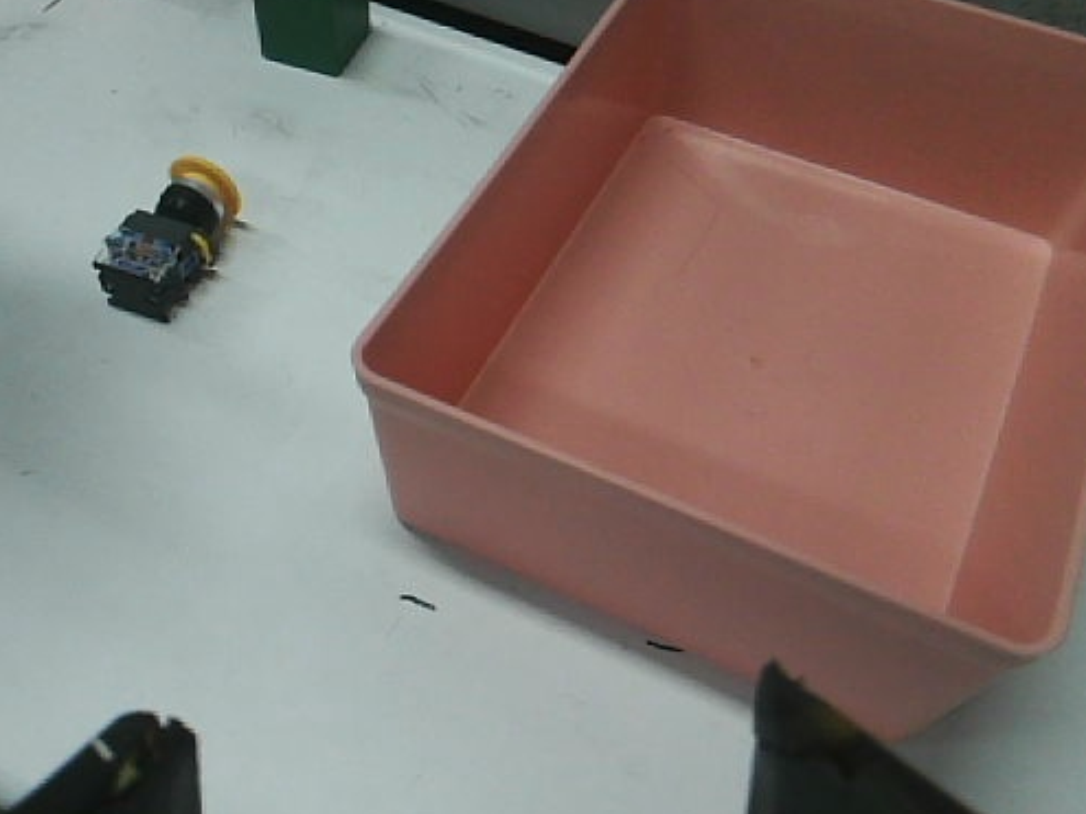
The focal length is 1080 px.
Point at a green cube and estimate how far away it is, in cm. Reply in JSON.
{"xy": [312, 27], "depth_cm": 59.6}
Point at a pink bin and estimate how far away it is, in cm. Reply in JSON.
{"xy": [751, 363], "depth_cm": 49.7}
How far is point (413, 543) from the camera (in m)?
0.446
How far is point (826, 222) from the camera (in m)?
0.550
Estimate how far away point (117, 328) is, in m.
0.511
